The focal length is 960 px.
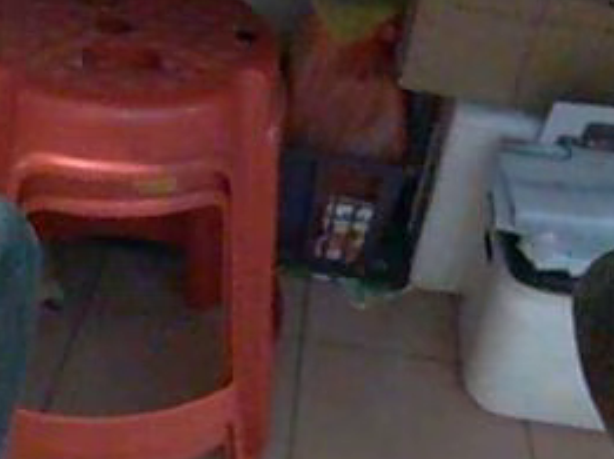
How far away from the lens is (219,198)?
806 millimetres

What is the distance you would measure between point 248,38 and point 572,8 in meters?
0.43

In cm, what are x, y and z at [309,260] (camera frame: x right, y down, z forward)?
(0.3, 4.1, 130.9)

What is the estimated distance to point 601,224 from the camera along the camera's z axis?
1.03 m

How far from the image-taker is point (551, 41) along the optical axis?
111.4 centimetres

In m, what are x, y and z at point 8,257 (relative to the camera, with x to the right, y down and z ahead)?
(-0.028, 0.003, 0.089)

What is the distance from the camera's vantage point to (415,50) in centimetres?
112.8

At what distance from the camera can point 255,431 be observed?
0.98m

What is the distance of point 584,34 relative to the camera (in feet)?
3.63

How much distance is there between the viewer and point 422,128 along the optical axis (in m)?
1.24

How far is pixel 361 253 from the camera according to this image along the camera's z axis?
1.30 metres

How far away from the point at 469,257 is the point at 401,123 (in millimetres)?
201

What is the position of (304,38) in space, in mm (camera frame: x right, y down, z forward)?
(-3, -240, 1197)

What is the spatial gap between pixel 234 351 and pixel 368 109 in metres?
0.43

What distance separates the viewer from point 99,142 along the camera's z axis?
0.73 metres

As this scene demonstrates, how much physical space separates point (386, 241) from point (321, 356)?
20.7cm
